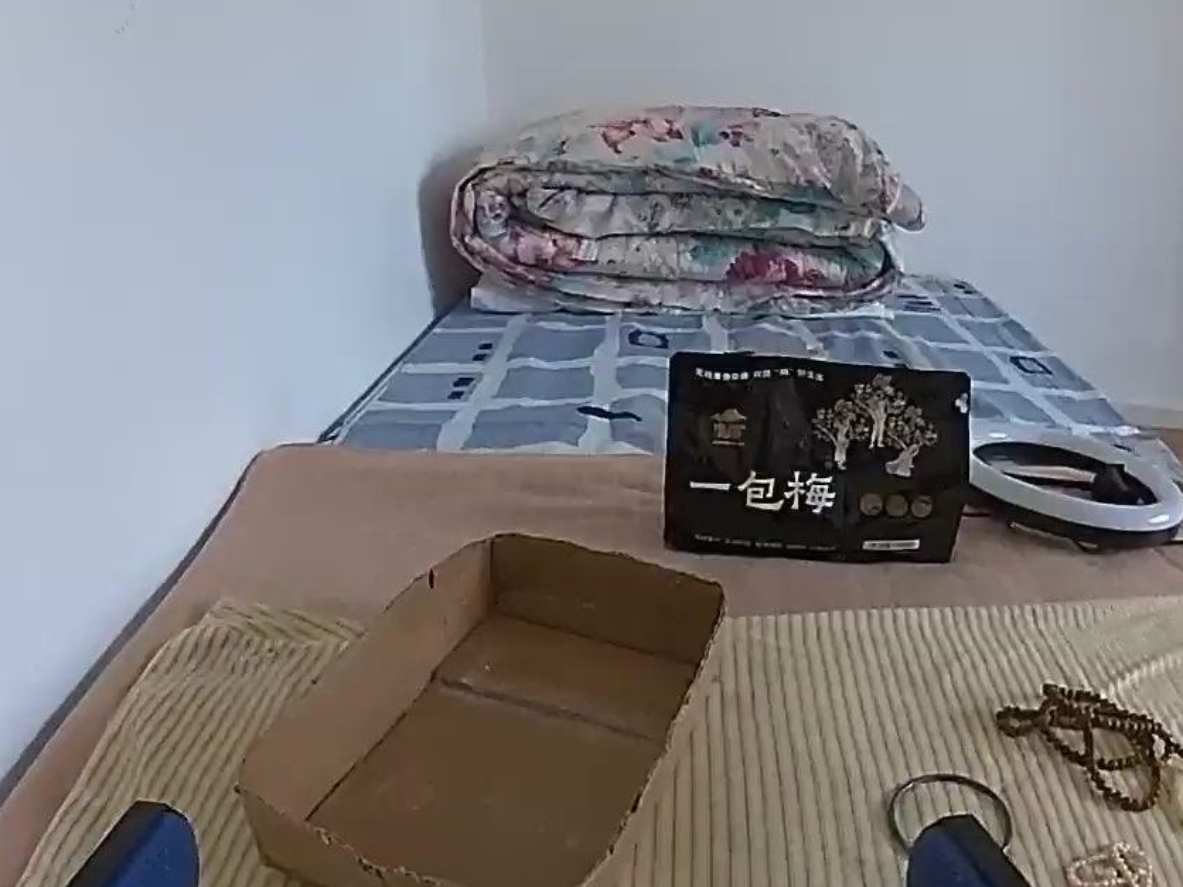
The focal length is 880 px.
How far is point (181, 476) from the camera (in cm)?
68.0
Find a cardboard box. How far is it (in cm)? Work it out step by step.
Location: (466, 773)
Edges: (339, 658), (647, 793)
Span in the image = sqrt((647 - 339)**2 + (793 - 658)**2) = 336 px
Physical span ~ 17.8 cm
Distance from the camera = focal length * physical span / span in the image = 880 * 17.8 / 336 = 46.6 cm
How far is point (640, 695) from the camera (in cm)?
51.0
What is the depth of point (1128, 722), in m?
0.445
